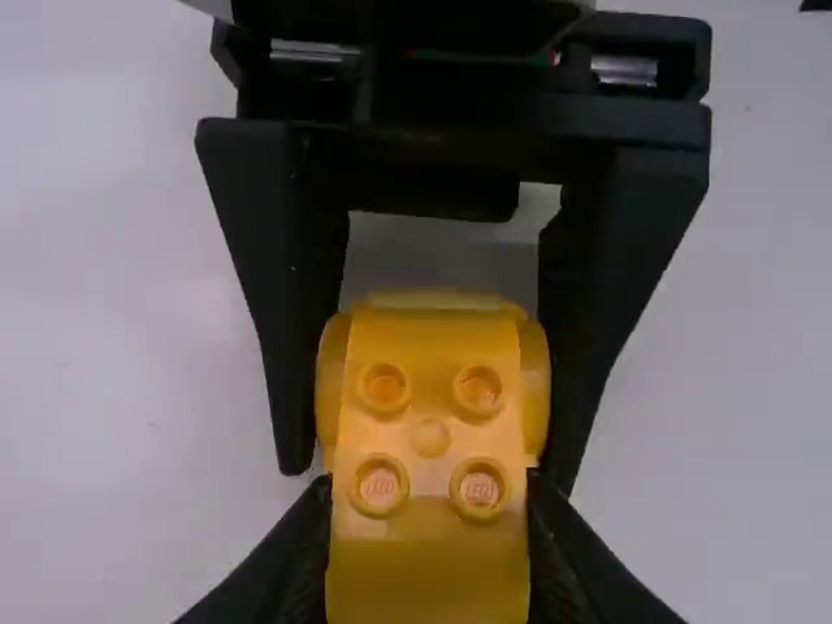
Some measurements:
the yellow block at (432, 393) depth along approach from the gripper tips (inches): 0.2
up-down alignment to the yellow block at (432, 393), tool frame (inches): up: 0.8
